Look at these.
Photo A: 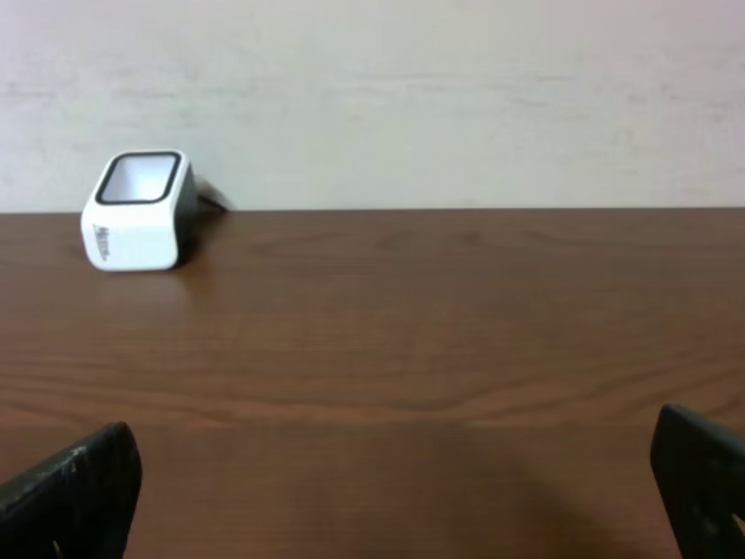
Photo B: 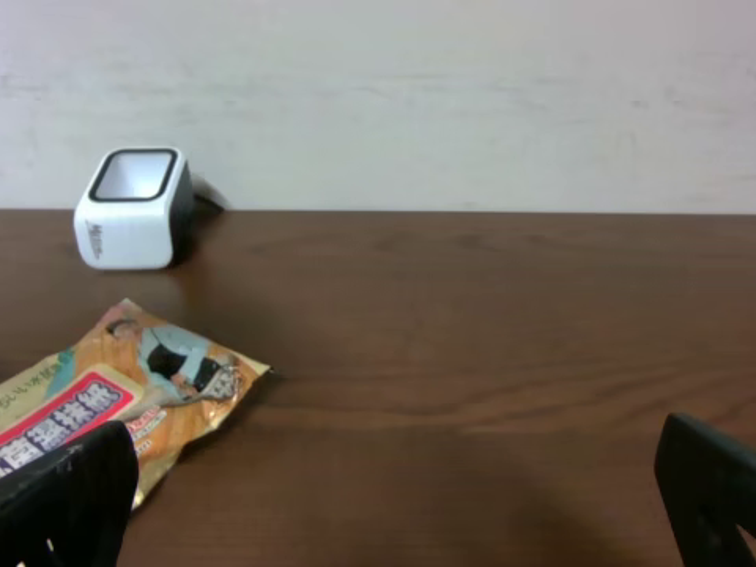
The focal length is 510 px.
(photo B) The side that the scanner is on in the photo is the left.
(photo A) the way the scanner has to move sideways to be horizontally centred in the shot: right.
